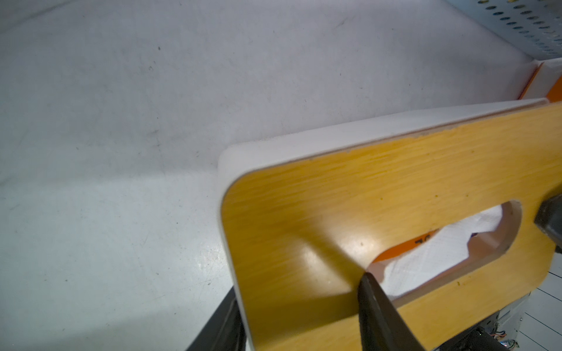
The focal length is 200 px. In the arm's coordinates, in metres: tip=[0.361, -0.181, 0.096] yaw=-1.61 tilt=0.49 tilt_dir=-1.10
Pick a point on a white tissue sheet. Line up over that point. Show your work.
White tissue sheet: pixel (443, 251)
Where the gripper would land: (291, 288)
Offset right in the picture ≈ 0.078 m
Offset up in the picture ≈ 0.011 m
Picture right, in the arm's axes = (cos(yaw), sin(yaw)) = (cos(-1.61), sin(-1.61)) = (-0.039, -0.999)
Picture up, in the arm's axes = (-sin(yaw), cos(yaw)) = (0.999, -0.039)
Move = offset right * picture right + offset up * picture up = 0.078 * (-0.039, -0.999) + 0.011 * (0.999, -0.039) = (0.008, -0.078) m
Target = tip + move = (0.361, -0.181) + (0.008, -0.078) = (0.369, -0.259) m
Distance to move = sqrt(0.008^2 + (-0.078)^2) = 0.078 m
Lined up already (within 0.02 m)? 0.078 >= 0.02, so no
